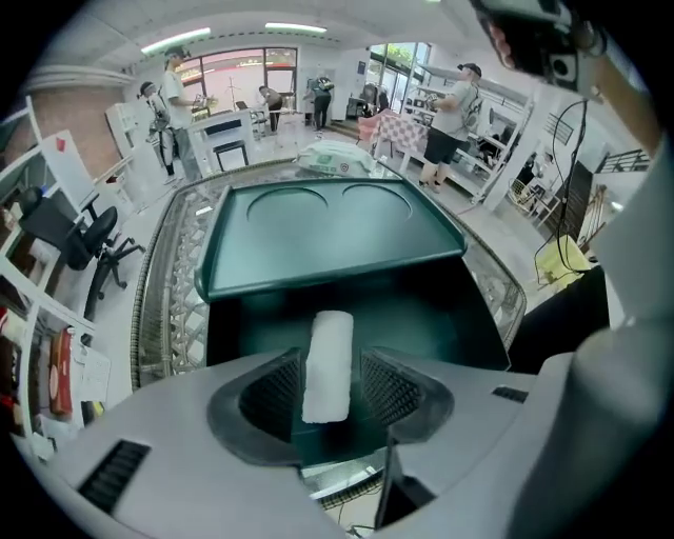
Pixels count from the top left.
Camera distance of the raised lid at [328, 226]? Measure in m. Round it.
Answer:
Around 0.14m
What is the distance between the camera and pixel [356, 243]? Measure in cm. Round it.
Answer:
Around 13cm
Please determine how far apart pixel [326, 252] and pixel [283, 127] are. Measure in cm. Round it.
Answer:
Around 523cm
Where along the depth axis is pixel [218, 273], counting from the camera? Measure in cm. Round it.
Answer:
Around 10cm
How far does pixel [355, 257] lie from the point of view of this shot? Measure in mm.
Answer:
Around 124mm
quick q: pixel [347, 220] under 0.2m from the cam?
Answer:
Yes
